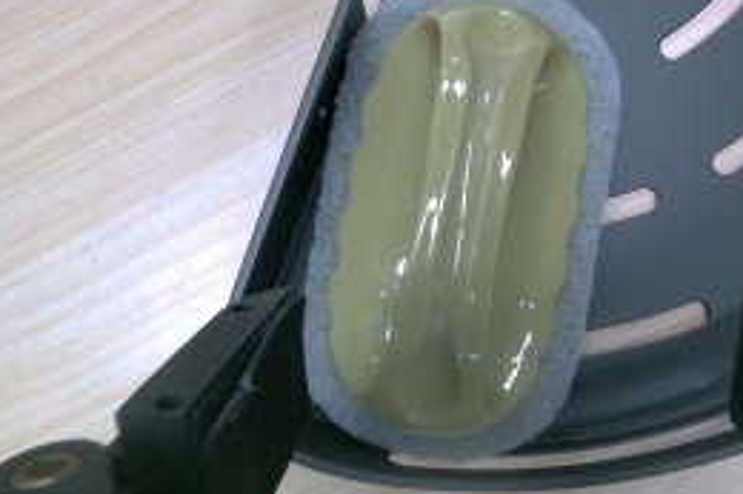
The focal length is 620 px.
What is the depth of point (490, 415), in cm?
16.6
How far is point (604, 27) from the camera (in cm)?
19.7
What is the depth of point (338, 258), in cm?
16.8
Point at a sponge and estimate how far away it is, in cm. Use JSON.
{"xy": [467, 172], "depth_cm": 15.5}
